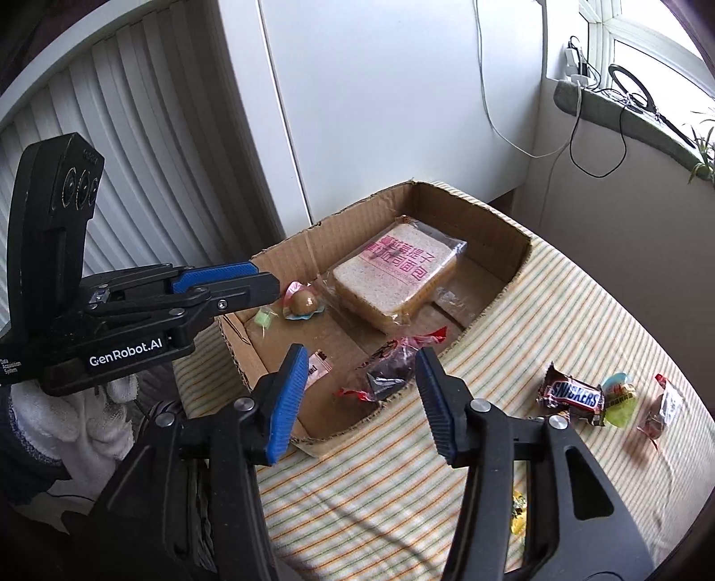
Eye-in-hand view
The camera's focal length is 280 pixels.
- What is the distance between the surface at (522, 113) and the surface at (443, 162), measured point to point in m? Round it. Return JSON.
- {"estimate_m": 0.28}
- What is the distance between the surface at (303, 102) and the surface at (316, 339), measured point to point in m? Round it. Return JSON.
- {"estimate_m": 0.25}
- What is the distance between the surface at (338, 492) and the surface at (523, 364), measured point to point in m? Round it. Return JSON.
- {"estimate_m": 0.19}
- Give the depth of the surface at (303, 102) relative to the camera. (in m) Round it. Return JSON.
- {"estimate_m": 0.25}
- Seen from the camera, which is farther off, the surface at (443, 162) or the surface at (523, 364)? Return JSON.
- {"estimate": "surface at (443, 162)"}
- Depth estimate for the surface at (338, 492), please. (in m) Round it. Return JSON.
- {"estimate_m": 0.16}
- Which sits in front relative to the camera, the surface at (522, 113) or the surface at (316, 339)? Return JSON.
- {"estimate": "surface at (316, 339)"}
